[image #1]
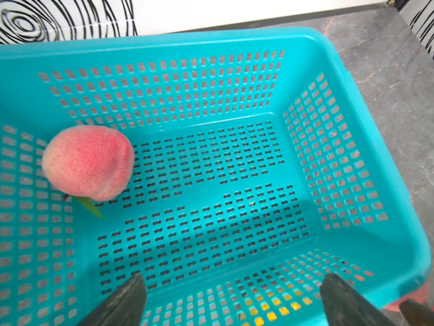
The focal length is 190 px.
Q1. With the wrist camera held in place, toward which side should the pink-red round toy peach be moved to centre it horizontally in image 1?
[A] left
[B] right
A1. B

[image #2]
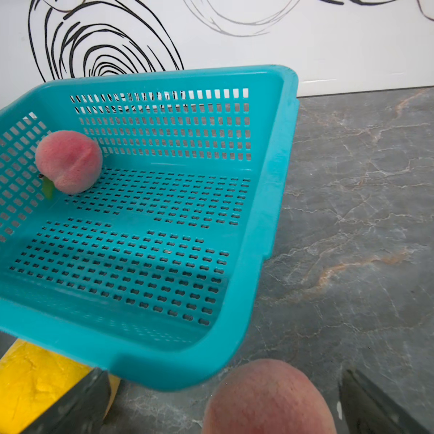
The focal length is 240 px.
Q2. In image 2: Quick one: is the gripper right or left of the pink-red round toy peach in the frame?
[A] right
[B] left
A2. A

